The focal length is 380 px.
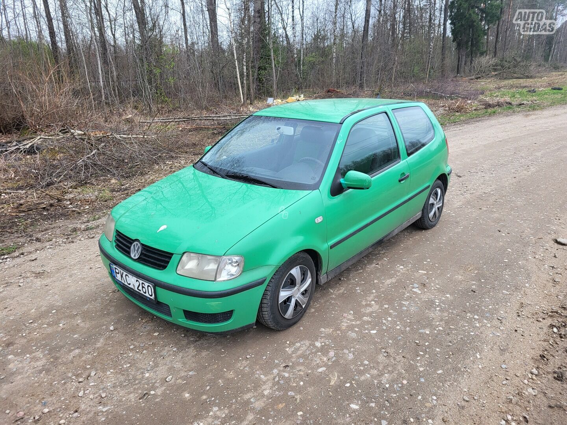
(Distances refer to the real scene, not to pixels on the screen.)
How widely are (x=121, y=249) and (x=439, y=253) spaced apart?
10.8 feet

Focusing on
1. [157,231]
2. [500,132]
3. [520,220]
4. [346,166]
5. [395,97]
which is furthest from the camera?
[395,97]

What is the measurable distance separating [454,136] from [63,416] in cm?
1054

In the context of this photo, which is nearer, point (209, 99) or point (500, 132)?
point (500, 132)

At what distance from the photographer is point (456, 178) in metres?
6.70

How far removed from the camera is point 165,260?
2680mm

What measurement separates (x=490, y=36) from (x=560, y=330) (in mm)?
59641

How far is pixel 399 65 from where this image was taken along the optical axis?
26422 mm

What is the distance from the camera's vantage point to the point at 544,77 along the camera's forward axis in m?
31.1

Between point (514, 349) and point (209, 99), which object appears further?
point (209, 99)

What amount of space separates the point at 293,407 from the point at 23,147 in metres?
7.59

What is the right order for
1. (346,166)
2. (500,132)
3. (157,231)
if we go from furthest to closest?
(500,132) → (346,166) → (157,231)

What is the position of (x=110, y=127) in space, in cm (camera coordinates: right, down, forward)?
(-392, -194, 855)

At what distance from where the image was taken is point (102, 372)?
2.62 m

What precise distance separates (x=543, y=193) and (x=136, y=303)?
6.01 meters

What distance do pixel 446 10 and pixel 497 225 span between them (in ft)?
121

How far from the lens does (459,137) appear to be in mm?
10039

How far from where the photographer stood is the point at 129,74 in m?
16.0

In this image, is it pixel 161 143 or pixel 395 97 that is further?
pixel 395 97

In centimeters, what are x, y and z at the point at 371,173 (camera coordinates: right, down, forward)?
(84, -37, 359)

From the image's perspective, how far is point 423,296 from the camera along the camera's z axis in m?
3.45

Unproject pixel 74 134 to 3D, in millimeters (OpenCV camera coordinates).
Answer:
(-4288, -1596, 7730)

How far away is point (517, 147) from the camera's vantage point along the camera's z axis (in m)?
8.61
